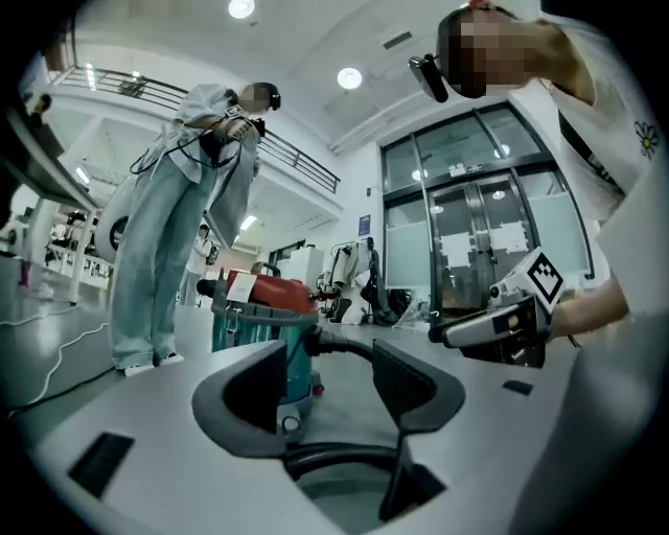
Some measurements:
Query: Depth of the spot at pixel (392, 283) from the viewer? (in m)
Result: It's roughly 2.96 m from the lens.
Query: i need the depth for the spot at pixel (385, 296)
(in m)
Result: Depth: 2.52 m.
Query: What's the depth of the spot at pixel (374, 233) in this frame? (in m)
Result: It's 3.06 m away.
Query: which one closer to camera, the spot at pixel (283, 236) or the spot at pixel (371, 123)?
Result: The spot at pixel (371, 123), it seems.
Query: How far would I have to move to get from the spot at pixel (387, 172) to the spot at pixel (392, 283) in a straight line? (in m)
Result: I get 2.81 m.
